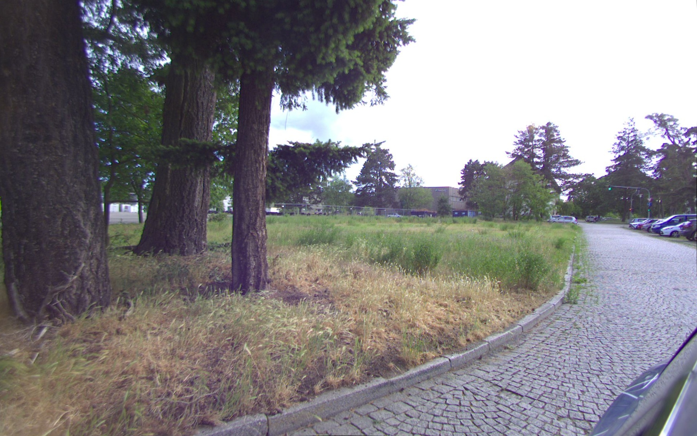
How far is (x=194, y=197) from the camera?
647 cm

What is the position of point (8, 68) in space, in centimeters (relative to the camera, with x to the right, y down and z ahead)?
(-271, -113, 291)

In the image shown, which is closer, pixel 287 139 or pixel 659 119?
pixel 287 139

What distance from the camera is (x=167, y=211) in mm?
6289

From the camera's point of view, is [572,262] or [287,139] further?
[572,262]

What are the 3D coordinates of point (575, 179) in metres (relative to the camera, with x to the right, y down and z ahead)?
(47.29, -6.79, 73.47)

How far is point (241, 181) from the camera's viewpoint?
4585 mm

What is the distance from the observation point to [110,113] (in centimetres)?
799

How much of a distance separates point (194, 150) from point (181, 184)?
1.34 meters

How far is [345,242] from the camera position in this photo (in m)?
10.3

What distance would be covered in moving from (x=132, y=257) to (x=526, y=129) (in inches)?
3343

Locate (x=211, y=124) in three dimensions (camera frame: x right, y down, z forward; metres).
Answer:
(-2.51, -1.63, 6.83)

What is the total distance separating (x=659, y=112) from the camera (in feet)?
216

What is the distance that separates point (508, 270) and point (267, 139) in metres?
4.89

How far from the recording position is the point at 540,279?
23.4ft

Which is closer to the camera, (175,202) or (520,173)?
(175,202)

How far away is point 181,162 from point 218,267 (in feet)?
5.14

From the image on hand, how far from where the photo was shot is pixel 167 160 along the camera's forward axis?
5172 millimetres

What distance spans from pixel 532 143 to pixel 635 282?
7506 cm

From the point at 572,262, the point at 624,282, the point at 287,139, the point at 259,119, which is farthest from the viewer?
the point at 572,262

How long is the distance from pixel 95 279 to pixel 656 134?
84189 millimetres

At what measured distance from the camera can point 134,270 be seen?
514 cm

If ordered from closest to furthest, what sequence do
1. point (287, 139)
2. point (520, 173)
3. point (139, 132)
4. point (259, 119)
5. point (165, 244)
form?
point (259, 119)
point (287, 139)
point (165, 244)
point (139, 132)
point (520, 173)
